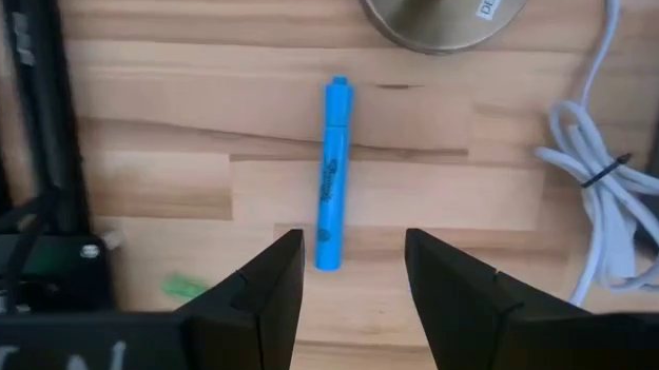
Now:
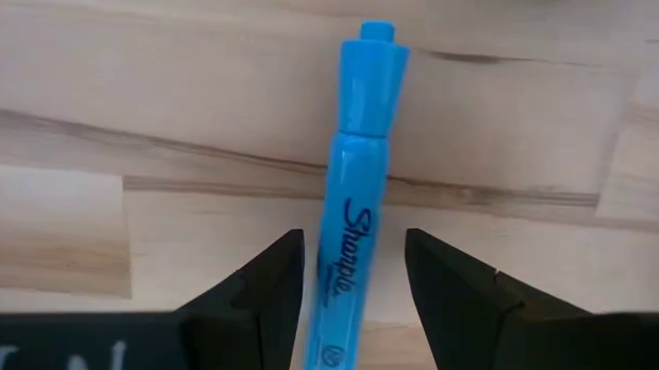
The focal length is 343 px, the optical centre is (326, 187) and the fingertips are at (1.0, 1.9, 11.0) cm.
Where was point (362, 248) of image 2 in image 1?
[336, 176]
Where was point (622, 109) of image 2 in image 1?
[472, 106]
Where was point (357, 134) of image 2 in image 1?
[334, 126]
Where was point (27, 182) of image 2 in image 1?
[182, 160]
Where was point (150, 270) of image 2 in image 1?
[243, 203]
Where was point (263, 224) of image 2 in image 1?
[299, 174]
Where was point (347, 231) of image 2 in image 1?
[327, 169]
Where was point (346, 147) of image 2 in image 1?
[330, 132]
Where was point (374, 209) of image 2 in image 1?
[344, 160]
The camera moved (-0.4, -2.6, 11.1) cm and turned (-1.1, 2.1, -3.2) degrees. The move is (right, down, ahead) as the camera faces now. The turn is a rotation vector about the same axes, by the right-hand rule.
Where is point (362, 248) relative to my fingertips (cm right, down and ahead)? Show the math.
Same point in image 1: (336, 176)
Lens distortion: small
Without the rotation = (336, 176) rotated by (1.1, -2.1, 3.2) degrees = (324, 170)
Disparity in y = 170 - 248 = -78 px
Pixels from centre = 170 - 187 = -17 px
Depth = (focal length × move down - pixels from centre × move ahead) / disparity = (343 × (-2.6) - (-17) × 11.1) / (-78) = (-891.8 - (-188.7)) / (-78) = -703.1 / (-78) = 9.0 cm
Right of the camera = (x - centre x) × depth / focal length = (362 - 326) × 9.0 / 343 = 0.9 cm
Down from the camera = (y - centre y) × depth / focal length = (248 - 187) × 9.0 / 343 = 1.6 cm
From the fingertips = (right, down, depth) - fingertips = (0.9, 1.6, 9.0) - (1.0, 1.9, 11.0) = (-0.1, -0.3, -2.0) cm
Would the fingertips close on that exact spot? yes
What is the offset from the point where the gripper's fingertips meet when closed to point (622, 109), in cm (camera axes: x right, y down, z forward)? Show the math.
Same point in image 1: (472, 106)
Lens distortion: small
Without the rotation = (472, 106) rotated by (1.1, -2.1, 3.2) degrees = (462, 108)
Disparity in x = 462 - 622 = -160 px
Pixels from centre = 462 - 326 = 136 px
Depth = (focal length × move right - pixels from centre × move ahead) / disparity = (343 × (-0.4) - 136 × 11.1) / (-160) = (-137.2 - 1509.6) / (-160) = -1646.8 / (-160) = 10.3 cm
Right of the camera = (x - centre x) × depth / focal length = (622 - 326) × 10.3 / 343 = 8.9 cm
Down from the camera = (y - centre y) × depth / focal length = (109 - 187) × 10.3 / 343 = -2.3 cm
From the fingertips = (right, down, depth) - fingertips = (8.9, -2.3, 10.3) - (1.0, 1.9, 11.0) = (7.9, -4.2, -0.7) cm
Would the fingertips close on that exact spot? no
